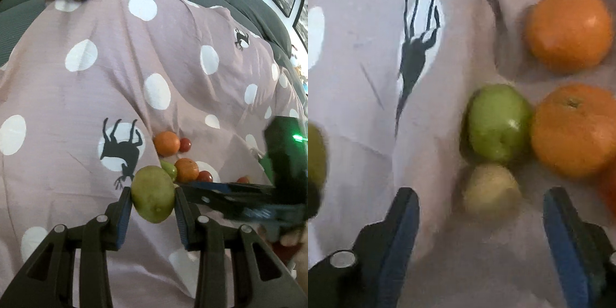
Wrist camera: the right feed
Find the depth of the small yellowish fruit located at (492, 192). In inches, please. 5.5
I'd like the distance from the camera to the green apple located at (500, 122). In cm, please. 14.8
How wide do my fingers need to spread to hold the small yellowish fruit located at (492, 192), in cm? 2.6
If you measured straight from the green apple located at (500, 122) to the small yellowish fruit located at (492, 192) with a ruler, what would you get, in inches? 1.2
